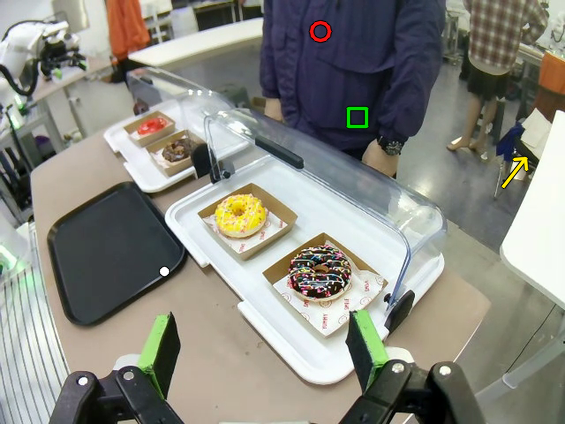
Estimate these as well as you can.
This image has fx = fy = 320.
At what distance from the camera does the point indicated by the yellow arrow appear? 1610 millimeters
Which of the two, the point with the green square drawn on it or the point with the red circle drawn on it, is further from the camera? the point with the green square drawn on it
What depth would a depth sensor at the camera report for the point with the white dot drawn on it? 526 millimeters
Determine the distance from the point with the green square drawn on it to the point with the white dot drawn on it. 553 millimeters
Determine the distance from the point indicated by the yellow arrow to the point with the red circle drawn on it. 1786 millimeters
